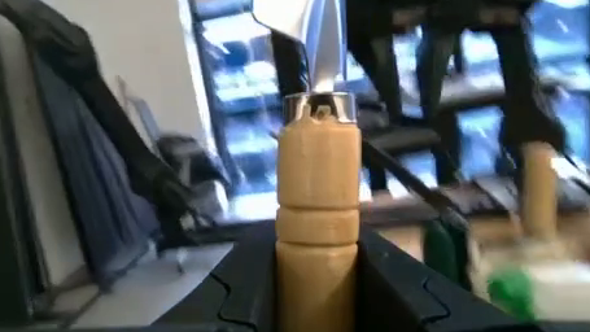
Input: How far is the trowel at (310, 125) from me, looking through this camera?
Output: 0.086 meters.
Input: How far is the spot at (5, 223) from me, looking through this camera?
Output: 2.195 meters.
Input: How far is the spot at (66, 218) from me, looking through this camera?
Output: 2.626 meters.
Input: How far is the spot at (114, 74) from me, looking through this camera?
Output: 3.321 meters.
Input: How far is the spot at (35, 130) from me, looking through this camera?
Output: 2.392 meters.
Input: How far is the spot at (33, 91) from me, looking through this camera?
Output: 2.323 meters.
